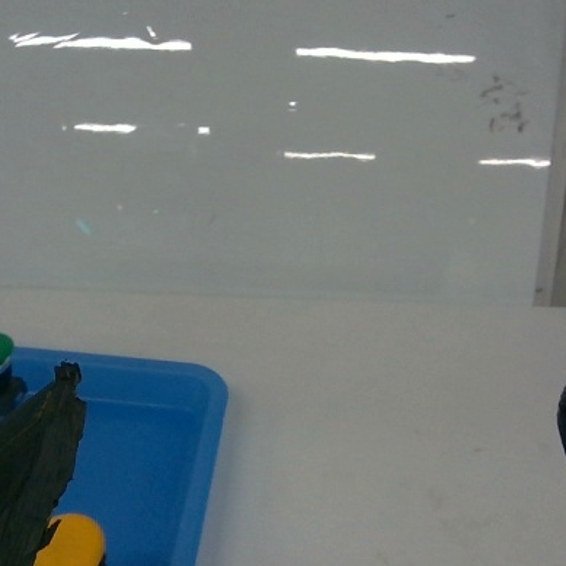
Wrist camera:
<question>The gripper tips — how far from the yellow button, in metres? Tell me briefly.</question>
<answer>About 0.236 metres.</answer>
